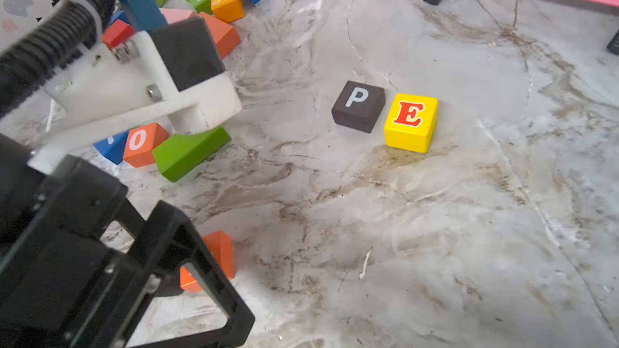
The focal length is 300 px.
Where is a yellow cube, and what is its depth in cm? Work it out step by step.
Position in the image: (409, 126)
Opposite edges: (387, 117), (434, 126)
Span in pixels = sqrt((434 - 387)^2 + (126 - 117)^2) = 48 px
True span: about 3.0 cm
Depth = focal length * true span / span in pixels = 300 * 3.0 / 48 = 18.8 cm
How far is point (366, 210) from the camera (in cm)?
19.9
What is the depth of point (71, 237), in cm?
9.0
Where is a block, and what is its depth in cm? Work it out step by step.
Position in the image: (358, 106)
Opposite edges: (352, 127), (364, 84)
Span in pixels = sqrt((364 - 352)^2 + (127 - 84)^2) = 45 px
True span: about 3.1 cm
Depth = focal length * true span / span in pixels = 300 * 3.1 / 45 = 20.7 cm
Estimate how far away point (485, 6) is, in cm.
24.6
